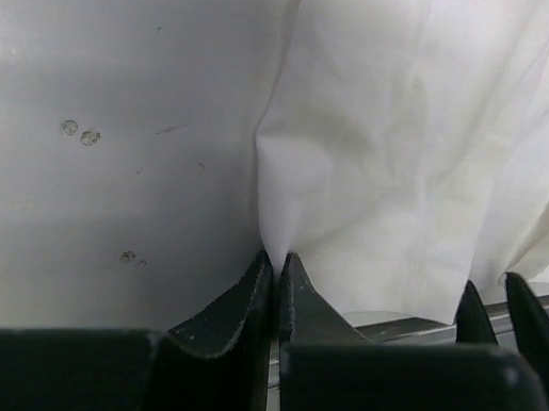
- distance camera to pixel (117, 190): 117 millimeters
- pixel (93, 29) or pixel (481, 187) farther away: pixel (481, 187)
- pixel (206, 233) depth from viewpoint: 136 millimeters
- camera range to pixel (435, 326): 223 millimeters
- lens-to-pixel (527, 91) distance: 163 millimeters
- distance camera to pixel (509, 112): 163 millimeters
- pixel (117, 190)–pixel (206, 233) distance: 31 millimeters
